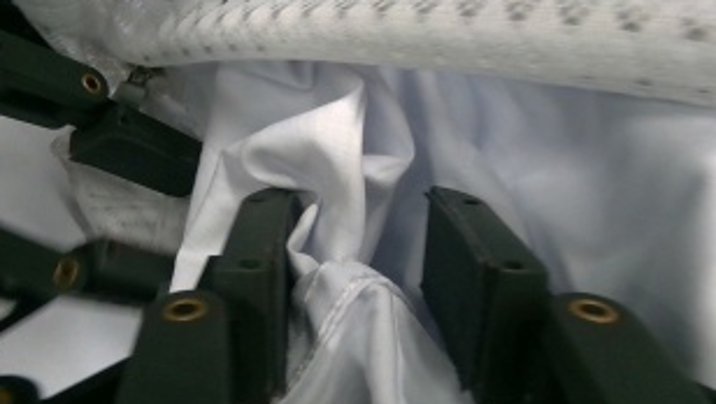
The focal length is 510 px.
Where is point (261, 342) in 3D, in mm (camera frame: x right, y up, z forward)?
(-14, -21, 74)

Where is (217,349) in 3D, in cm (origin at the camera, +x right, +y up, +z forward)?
(-1.7, -1.8, 6.1)

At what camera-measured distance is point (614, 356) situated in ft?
0.209

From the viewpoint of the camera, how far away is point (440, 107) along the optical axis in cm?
12.8

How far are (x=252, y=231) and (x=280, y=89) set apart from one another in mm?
60

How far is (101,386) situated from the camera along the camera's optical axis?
2.42 inches

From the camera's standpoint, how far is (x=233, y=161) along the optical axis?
12.0 cm

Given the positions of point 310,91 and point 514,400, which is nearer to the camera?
point 514,400

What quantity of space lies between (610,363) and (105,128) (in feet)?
0.417

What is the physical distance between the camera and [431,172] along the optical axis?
0.431 ft

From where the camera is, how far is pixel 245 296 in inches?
2.89

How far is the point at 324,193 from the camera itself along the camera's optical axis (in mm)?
104

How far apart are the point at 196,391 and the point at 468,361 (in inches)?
1.81

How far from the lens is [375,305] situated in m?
0.089

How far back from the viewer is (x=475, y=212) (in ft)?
0.309

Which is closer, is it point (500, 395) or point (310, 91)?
point (500, 395)

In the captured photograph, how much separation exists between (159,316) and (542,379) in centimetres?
5.5

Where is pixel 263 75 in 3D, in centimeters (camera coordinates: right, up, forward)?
(-2.6, 3.4, 13.5)

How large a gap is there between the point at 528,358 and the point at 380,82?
7.0cm

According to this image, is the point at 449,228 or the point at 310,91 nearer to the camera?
the point at 449,228

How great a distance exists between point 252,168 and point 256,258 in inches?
1.57
